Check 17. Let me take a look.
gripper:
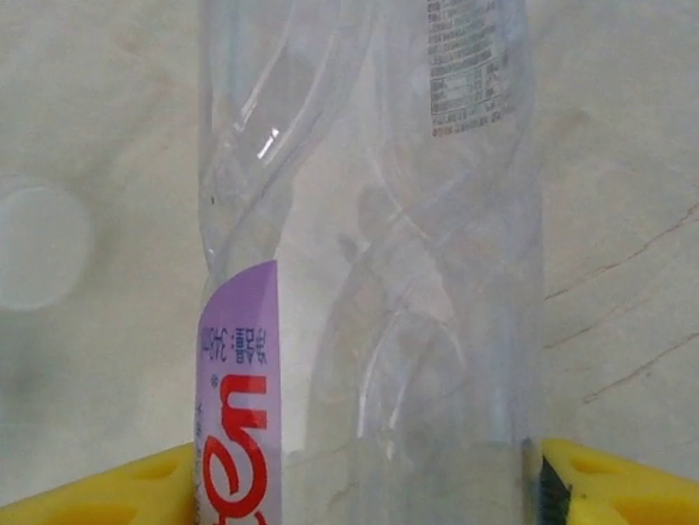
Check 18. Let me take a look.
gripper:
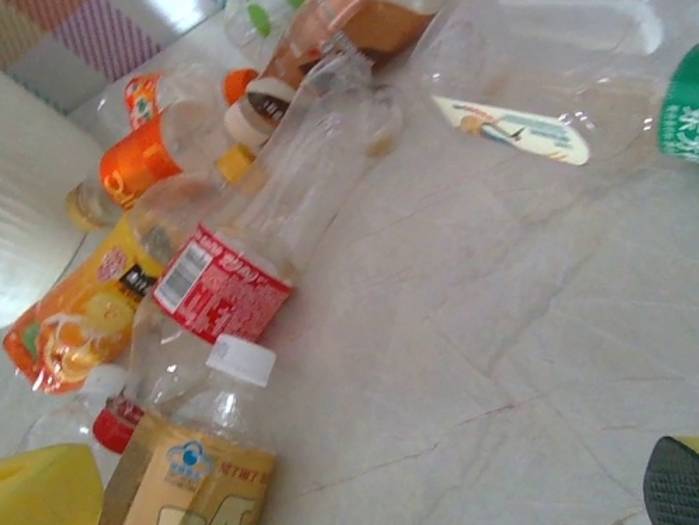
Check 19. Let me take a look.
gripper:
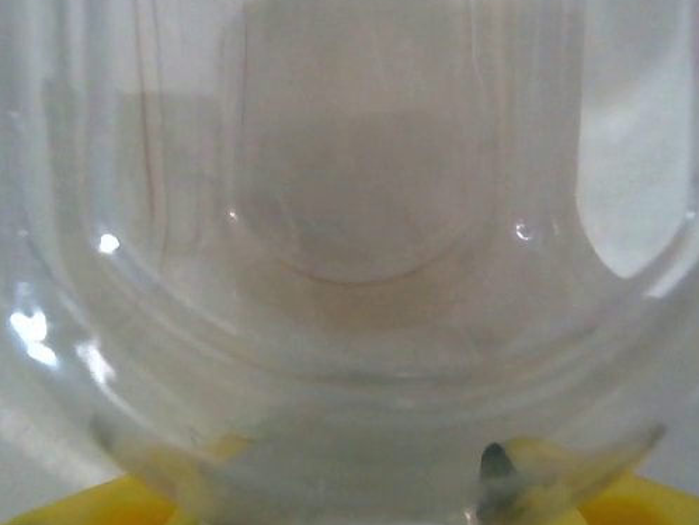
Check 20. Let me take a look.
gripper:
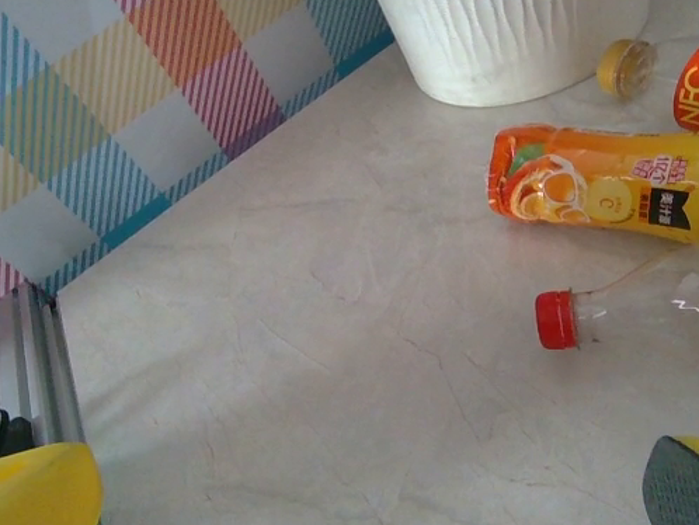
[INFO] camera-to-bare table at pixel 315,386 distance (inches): 14
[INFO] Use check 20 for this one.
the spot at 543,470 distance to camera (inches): 11
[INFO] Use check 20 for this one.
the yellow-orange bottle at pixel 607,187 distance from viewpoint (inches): 12
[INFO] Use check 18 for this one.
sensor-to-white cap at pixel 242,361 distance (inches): 10
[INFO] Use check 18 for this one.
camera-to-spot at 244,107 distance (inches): 15
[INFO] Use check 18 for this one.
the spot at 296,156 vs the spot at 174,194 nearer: spot at 296,156
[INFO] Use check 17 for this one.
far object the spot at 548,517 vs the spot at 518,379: spot at 518,379
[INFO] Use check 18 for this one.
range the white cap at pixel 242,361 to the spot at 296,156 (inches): 4
